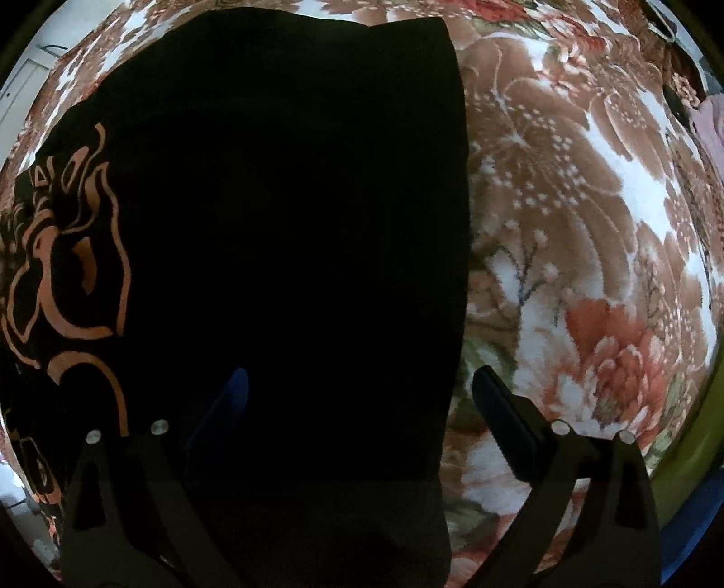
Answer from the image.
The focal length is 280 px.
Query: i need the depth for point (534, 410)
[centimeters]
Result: 7.2 cm
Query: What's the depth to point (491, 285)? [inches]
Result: 4.7 in
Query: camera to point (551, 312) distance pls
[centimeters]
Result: 11.8 cm
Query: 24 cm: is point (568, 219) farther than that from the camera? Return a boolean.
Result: false
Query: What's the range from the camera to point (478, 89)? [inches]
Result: 5.4 in
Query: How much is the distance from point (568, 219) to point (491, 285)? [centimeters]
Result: 7.1 cm
